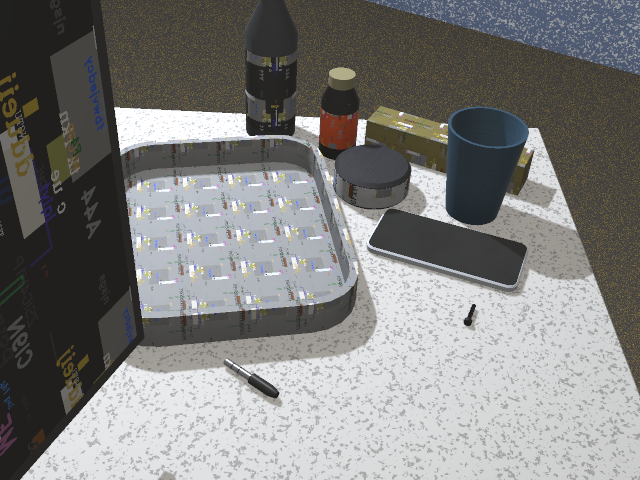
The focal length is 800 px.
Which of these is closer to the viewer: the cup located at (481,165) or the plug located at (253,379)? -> the plug
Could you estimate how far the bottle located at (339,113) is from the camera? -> 90.1 cm
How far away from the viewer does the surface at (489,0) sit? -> 316.1 cm
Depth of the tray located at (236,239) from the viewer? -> 81.2 cm
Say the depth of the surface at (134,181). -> 88.3 cm
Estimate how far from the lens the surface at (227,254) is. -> 79.3 cm
